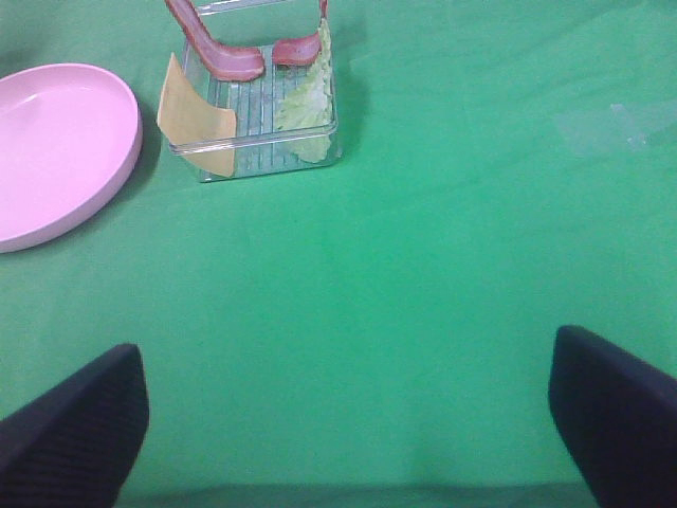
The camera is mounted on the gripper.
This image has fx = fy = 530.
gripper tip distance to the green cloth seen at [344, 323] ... 24cm
